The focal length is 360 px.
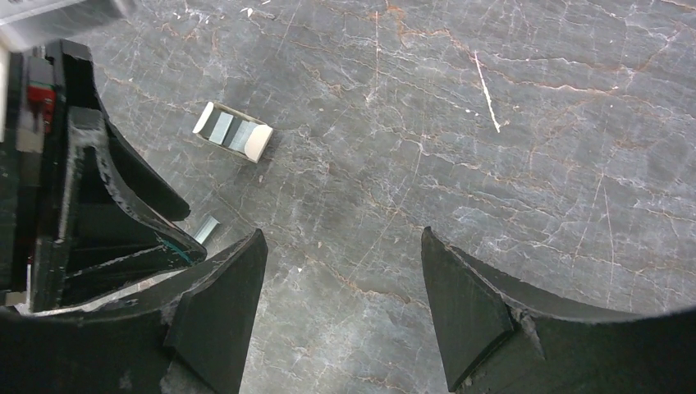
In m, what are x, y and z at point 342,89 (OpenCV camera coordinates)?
(-0.003, -0.089, 0.290)

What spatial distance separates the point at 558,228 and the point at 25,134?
0.289m

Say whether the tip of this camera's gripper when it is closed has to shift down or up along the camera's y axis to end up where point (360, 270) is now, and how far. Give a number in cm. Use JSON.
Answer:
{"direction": "down", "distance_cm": 3.6}

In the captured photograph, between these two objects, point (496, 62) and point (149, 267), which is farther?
point (496, 62)

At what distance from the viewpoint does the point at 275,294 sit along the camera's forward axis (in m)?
0.267

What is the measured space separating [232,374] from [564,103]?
27.5cm

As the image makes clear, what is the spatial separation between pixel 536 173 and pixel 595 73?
8.8cm

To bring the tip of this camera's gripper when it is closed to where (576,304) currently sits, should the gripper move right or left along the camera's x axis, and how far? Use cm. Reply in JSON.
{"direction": "right", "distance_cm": 5.0}

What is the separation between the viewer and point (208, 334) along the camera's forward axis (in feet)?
0.286

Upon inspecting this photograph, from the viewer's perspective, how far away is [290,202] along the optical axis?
0.916 feet

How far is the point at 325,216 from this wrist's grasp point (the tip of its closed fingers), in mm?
124

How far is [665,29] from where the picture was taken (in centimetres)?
25.6

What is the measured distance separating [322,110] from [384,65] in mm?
62

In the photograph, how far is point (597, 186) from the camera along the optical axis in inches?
9.57

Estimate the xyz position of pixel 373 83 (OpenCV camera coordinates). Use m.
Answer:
(0.022, -0.093, 0.287)

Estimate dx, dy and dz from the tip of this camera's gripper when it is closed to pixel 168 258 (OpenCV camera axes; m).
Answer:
(-0.101, 0.018, 0.054)

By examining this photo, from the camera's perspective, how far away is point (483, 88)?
270 millimetres

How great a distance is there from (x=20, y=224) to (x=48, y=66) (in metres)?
0.068

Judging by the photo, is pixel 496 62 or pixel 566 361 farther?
pixel 496 62

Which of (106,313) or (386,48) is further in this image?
(386,48)

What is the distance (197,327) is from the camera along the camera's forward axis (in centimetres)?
8.1

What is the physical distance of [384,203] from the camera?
0.874 ft

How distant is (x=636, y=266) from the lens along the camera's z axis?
23.0cm

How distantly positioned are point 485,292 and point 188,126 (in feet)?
0.972

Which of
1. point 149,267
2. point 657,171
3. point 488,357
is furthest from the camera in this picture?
point 657,171

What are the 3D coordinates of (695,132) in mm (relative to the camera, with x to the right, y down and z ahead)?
(237, -45, 239)

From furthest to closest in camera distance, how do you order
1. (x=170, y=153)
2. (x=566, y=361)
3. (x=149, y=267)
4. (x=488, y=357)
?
(x=170, y=153), (x=149, y=267), (x=488, y=357), (x=566, y=361)
